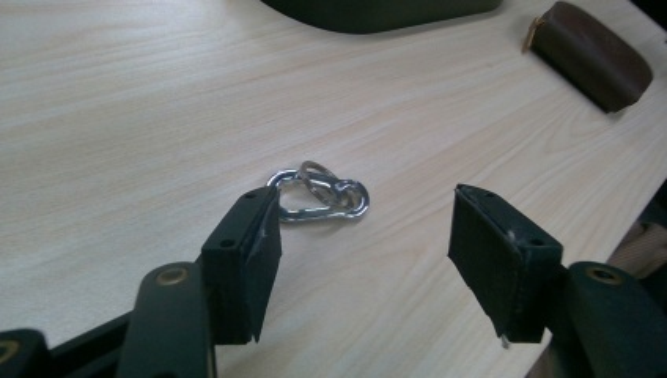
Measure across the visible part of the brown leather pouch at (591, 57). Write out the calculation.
Physical size ≈ 10.2 cm
Endpoints: (538, 17), (640, 95)
Apparent size = √((640 - 538)² + (95 - 17)²) = 128 px
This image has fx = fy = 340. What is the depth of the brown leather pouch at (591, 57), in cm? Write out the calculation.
Distance = focal length · physical size / apparent size = 340 · 10.2 / 128 = 27.1 cm
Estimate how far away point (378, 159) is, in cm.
18.4
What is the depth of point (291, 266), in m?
0.141
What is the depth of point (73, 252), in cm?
11.8
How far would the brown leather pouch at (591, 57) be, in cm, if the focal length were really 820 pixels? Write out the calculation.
Distance = focal length · physical size / apparent size = 820 · 10.2 / 128 = 65.3 cm
